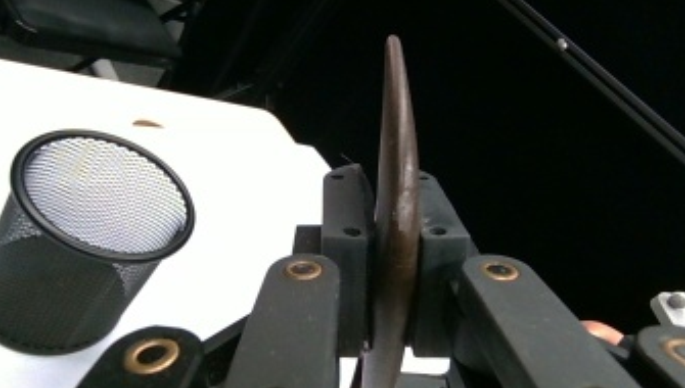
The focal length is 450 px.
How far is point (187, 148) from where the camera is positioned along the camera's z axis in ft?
1.519

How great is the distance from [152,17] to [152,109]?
28.78 inches

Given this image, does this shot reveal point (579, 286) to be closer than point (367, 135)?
Yes

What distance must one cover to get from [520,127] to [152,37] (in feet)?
3.003

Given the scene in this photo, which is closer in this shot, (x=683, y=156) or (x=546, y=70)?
(x=683, y=156)

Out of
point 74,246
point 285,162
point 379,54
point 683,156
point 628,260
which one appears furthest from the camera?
point 379,54

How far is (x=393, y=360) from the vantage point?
0.293 feet

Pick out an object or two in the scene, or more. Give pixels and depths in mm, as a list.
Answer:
- thin spatula [397,235]: 82 mm

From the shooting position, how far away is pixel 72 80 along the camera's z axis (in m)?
0.454

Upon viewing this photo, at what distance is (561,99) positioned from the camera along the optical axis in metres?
1.059

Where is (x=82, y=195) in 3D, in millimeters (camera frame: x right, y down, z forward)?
(-150, 1, 257)

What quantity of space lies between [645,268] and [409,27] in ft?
2.804

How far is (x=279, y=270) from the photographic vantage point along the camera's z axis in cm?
7.6

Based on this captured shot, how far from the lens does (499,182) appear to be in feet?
3.778

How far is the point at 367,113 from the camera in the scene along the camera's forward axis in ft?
4.467

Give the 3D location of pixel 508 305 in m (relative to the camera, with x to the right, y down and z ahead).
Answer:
(0.025, 0.017, 0.065)

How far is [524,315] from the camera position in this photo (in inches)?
2.49

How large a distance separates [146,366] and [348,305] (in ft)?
0.131
